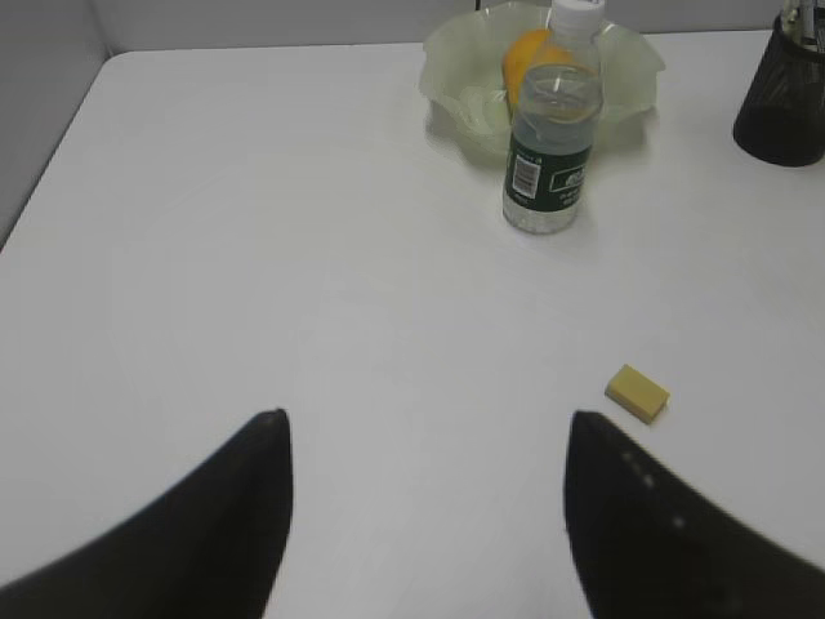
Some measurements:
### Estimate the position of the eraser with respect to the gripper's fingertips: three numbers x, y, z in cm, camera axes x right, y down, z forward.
[12.9, 2.6, 26.2]

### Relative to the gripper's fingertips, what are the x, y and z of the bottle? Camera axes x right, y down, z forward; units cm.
[9.2, -15.8, 28.8]

